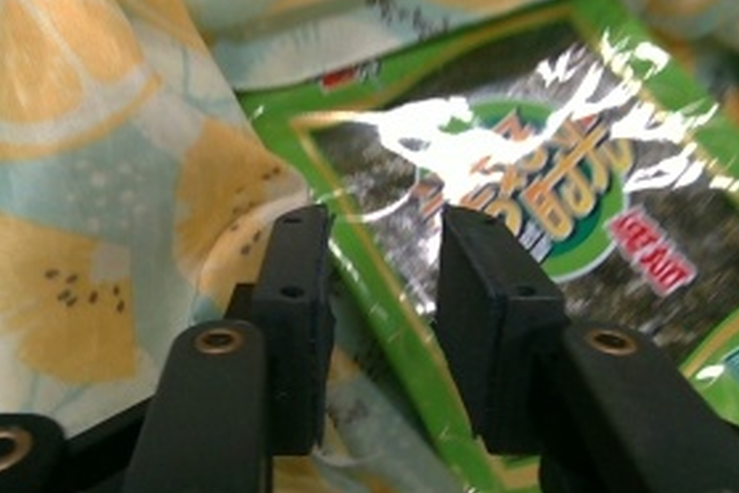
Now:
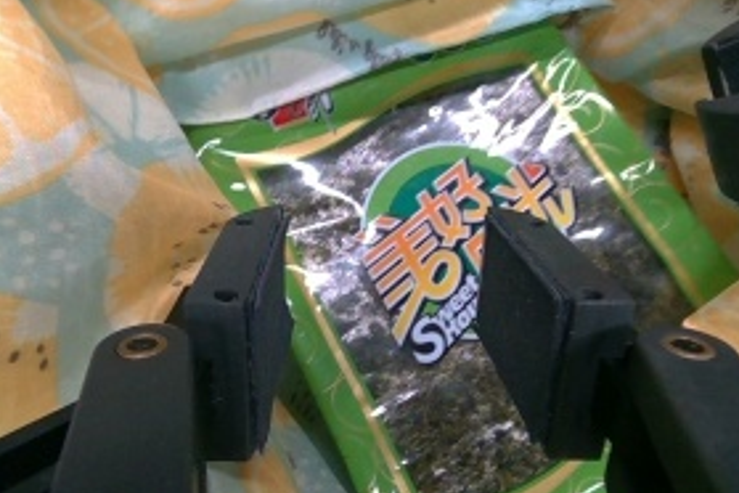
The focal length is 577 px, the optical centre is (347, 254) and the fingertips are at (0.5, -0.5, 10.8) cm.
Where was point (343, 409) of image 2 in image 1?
[410, 356]
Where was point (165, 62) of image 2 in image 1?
[216, 28]
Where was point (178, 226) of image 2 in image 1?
[241, 170]
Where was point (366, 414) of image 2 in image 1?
[435, 362]
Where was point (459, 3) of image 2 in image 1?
out of view
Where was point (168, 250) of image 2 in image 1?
[231, 194]
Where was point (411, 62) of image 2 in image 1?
[459, 29]
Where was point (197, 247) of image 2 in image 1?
[258, 192]
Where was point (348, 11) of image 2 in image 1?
out of view
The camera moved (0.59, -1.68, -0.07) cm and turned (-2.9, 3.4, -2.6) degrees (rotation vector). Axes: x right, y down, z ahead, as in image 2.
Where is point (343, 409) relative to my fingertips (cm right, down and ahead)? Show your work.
In image 1: (410, 356)
Lens distortion: small
Without the rotation = (410, 356) rotated by (2.9, -3.4, 2.6) degrees = (371, 328)
Parallax in y = 328 - 409 = -81 px
Pixels from centre = 328 - 254 = 74 px
Depth = (focal length · move down - pixels from centre · move ahead) / parallax = (577 · (-1.68) - 74 · (-0.07)) / (-81) = (-969.36 - (-5.18)) / (-81) = -964.18 / (-81) = 11.9 cm
Right of the camera = (x - centre x) · depth / focal length = (343 - 347) · 11.9 / 577 = -0.1 cm
Down from the camera = (y - centre y) · depth / focal length = (409 - 254) · 11.9 / 577 = 3.2 cm
Offset = (right, down, depth) - fingertips = (-0.1, 3.2, 11.9) - (0.5, -0.5, 10.8) = (-0.6, 3.7, 1.1) cm
If I closed now, would that point be between the fingertips? no
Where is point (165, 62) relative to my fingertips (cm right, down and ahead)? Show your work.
In image 1: (216, 28)
Lens distortion: small
Without the rotation = (216, 28) rotated by (2.9, -3.4, 2.6) degrees = (188, -17)
Parallax in y = -17 - 62 = -79 px
Pixels from centre = -17 - 254 = -271 px
Depth = (focal length · move down - pixels from centre · move ahead) / parallax = (577 · (-1.68) - (-271) · (-0.07)) / (-79) = (-969.36 - 18.97) / (-79) = -988.33 / (-79) = 12.5 cm
Right of the camera = (x - centre x) · depth / focal length = (165 - 347) · 12.5 / 577 = -3.9 cm
Down from the camera = (y - centre y) · depth / focal length = (62 - 254) · 12.5 / 577 = -4.2 cm
Offset = (right, down, depth) - fingertips = (-3.9, -4.2, 12.5) - (0.5, -0.5, 10.8) = (-4.4, -3.7, 1.7) cm
If I closed now, would that point be between the fingertips? no
